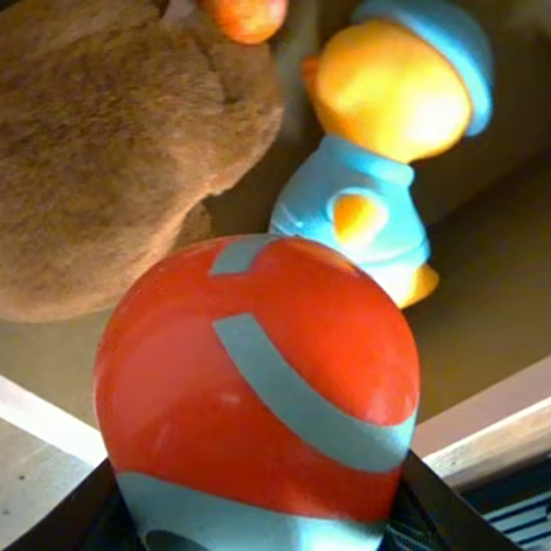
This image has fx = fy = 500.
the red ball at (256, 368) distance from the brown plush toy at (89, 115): 8.4cm
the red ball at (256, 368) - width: 4.9cm
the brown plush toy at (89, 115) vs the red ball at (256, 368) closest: the red ball
